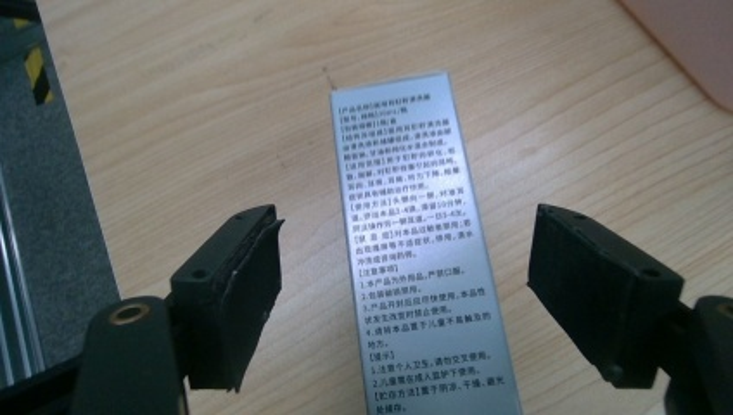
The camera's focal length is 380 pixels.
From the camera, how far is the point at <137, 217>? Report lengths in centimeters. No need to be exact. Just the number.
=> 21
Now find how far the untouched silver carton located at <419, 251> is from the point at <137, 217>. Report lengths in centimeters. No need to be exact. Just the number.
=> 18
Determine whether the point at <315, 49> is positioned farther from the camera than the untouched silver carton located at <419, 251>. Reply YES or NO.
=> YES
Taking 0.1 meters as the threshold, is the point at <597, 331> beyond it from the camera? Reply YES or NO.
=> NO
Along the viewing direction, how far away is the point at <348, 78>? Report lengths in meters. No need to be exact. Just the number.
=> 0.21
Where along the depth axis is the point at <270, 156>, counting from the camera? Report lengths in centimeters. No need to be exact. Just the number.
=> 21
